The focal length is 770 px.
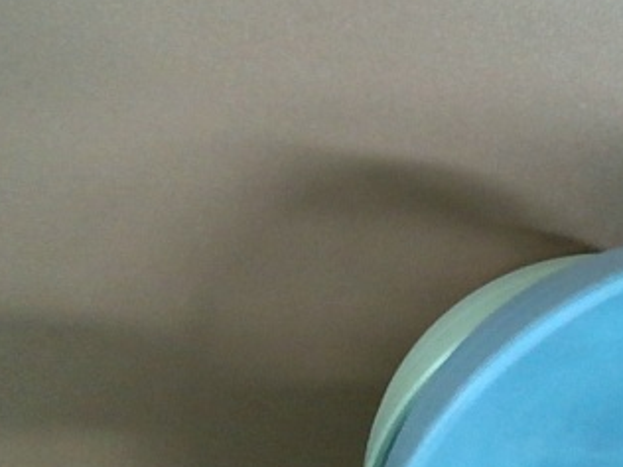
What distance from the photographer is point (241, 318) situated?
226mm

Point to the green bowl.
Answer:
(403,393)

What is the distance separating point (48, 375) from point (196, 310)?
0.046 m

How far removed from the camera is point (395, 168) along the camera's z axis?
21.4 cm

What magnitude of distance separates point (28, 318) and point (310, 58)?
10.5 centimetres

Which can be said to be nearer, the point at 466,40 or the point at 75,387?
the point at 466,40

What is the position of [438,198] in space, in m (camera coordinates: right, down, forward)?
(0.037, -0.010, 0.217)

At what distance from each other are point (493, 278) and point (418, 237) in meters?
0.027

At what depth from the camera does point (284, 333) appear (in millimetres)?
229

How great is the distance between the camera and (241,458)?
0.241m

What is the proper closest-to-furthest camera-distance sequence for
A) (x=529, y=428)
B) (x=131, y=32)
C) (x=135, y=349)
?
(x=529, y=428) < (x=131, y=32) < (x=135, y=349)

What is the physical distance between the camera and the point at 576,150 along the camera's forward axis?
8.45 inches

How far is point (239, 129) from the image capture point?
209 millimetres

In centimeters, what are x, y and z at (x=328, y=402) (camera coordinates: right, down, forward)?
(0.5, 5.3, 23.7)

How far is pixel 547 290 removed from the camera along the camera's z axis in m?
0.133

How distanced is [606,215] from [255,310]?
108 mm

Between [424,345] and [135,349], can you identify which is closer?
[424,345]

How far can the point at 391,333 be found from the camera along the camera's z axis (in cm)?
23.0
